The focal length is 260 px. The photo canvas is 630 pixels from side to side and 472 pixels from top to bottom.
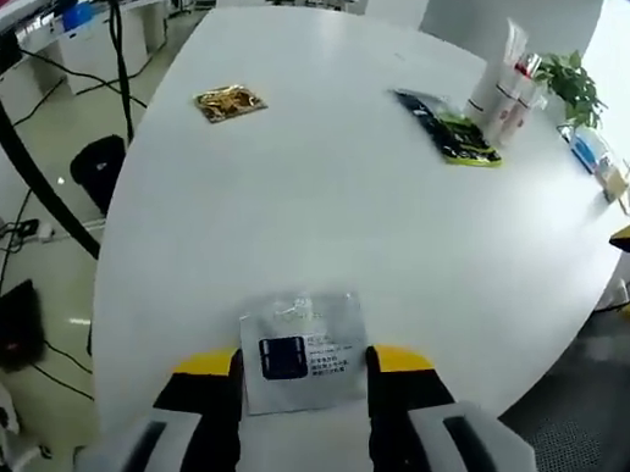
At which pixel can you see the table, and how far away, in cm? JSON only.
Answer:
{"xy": [302, 167], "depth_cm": 17.8}

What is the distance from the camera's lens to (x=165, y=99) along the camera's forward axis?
0.668 feet

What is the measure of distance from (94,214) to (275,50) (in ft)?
3.71

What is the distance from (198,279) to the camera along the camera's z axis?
0.12 metres

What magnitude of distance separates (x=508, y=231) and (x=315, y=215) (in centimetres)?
18.7

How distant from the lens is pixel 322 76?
0.905 ft

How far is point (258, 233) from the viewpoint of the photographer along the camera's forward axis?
14.4cm

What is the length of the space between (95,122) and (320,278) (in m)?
2.02

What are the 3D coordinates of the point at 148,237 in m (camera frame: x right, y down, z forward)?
(-0.097, 0.001, 0.129)

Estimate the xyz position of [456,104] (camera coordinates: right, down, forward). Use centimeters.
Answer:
(22.7, -20.6, 32.6)

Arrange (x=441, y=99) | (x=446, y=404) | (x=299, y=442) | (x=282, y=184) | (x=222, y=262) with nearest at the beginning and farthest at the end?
1. (x=446, y=404)
2. (x=299, y=442)
3. (x=222, y=262)
4. (x=282, y=184)
5. (x=441, y=99)

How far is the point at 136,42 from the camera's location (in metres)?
1.35

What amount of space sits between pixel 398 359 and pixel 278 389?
0.05 metres

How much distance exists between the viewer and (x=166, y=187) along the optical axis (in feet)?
0.49

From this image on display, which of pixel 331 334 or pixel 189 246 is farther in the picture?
pixel 189 246

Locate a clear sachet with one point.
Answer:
(302, 350)

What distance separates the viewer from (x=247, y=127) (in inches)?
7.63

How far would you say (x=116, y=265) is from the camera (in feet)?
0.38

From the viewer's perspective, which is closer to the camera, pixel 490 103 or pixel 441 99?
pixel 490 103
